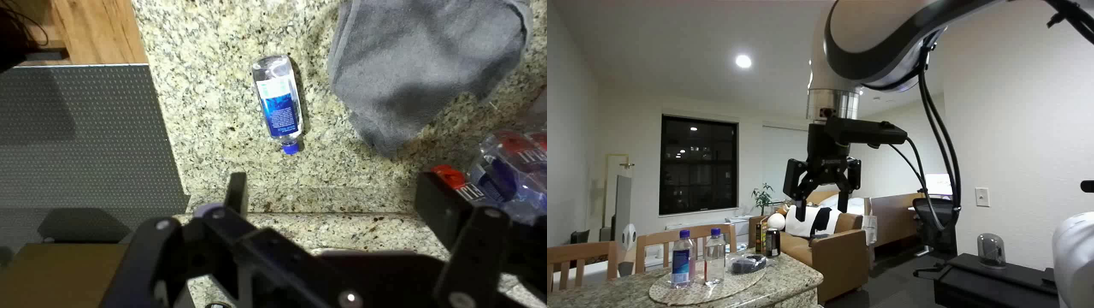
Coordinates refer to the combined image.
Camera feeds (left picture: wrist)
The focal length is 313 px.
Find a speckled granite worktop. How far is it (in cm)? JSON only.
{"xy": [213, 106], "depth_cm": 58.3}
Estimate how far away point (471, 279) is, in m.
0.076
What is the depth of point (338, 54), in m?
0.505
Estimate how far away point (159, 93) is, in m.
0.571
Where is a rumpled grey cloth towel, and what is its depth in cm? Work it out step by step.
Location: (423, 64)
Opposite edges: (329, 78), (502, 78)
Span in the image = 502 − 329 = 173 px
Real span ≈ 26.1 cm
Depth = focal length × real span ÷ span in the image = 313 × 26.1 ÷ 173 = 47.2 cm
